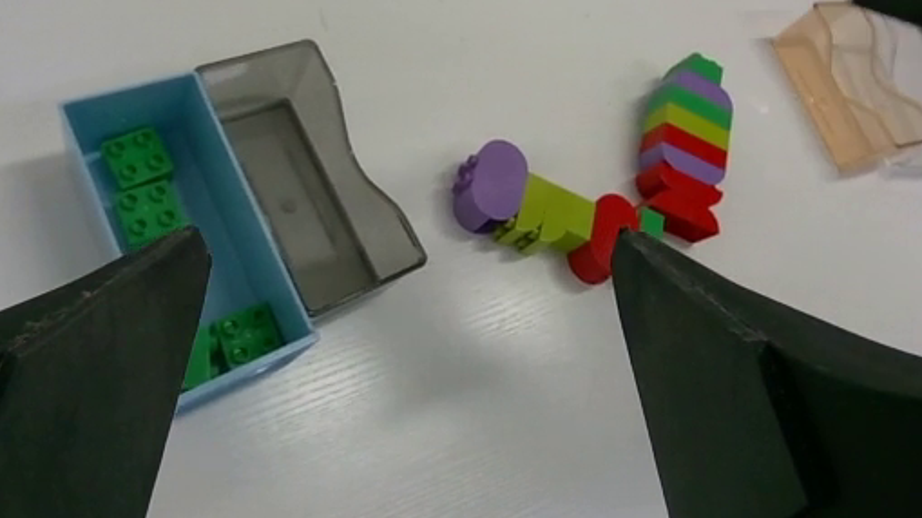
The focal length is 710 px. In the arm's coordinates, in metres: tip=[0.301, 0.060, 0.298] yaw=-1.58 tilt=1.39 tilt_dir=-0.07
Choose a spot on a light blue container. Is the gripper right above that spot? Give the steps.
Light blue container: pixel (247, 276)
Spot straight below the gripper: (250, 442)
Offset right in the picture ≈ -0.014 m
Offset up in the picture ≈ 0.092 m
Picture right, in the arm's axes = (cos(yaw), sin(yaw)) = (cos(-1.58), sin(-1.58)) = (-0.009, -1.000)
Picture up, in the arm's axes = (-sin(yaw), cos(yaw)) = (1.000, -0.009)
Move = offset right * picture right + offset up * picture up = -0.014 * (-0.009, -1.000) + 0.092 * (1.000, -0.009) = (0.092, 0.013) m
Goal = tip + move = (0.301, 0.060) + (0.092, 0.013) = (0.393, 0.073) m
Length of the move = sqrt(0.092^2 + 0.013^2) = 0.093 m
Lined up (within 0.02 m)? 0.093 >= 0.02, so no
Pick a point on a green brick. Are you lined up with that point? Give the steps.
Green brick: pixel (134, 158)
Spot straight below the gripper: (250, 442)
Offset right in the picture ≈ -0.087 m
Offset up in the picture ≈ 0.148 m
Picture right, in the arm's axes = (cos(yaw), sin(yaw)) = (cos(-1.58), sin(-1.58)) = (-0.009, -1.000)
Picture up, in the arm's axes = (-sin(yaw), cos(yaw)) = (1.000, -0.009)
Move = offset right * picture right + offset up * picture up = -0.087 * (-0.009, -1.000) + 0.148 * (1.000, -0.009) = (0.149, 0.086) m
Goal = tip + move = (0.301, 0.060) + (0.149, 0.086) = (0.450, 0.146) m
Length of the move = sqrt(0.149^2 + 0.086^2) = 0.172 m
Lined up (within 0.02 m)? 0.172 >= 0.02, so no
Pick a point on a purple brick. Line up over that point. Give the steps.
Purple brick: pixel (489, 185)
Spot straight below the gripper: (250, 442)
Offset right in the picture ≈ 0.139 m
Offset up in the picture ≈ 0.168 m
Picture right, in the arm's axes = (cos(yaw), sin(yaw)) = (cos(-1.58), sin(-1.58)) = (-0.009, -1.000)
Picture up, in the arm's axes = (-sin(yaw), cos(yaw)) = (1.000, -0.009)
Move = offset right * picture right + offset up * picture up = 0.139 * (-0.009, -1.000) + 0.168 * (1.000, -0.009) = (0.167, -0.141) m
Goal = tip + move = (0.301, 0.060) + (0.167, -0.141) = (0.468, -0.081) m
Length of the move = sqrt(0.167^2 + (-0.141)^2) = 0.219 m
Lined up to begin with (within 0.02 m)? 0.219 >= 0.02, so no
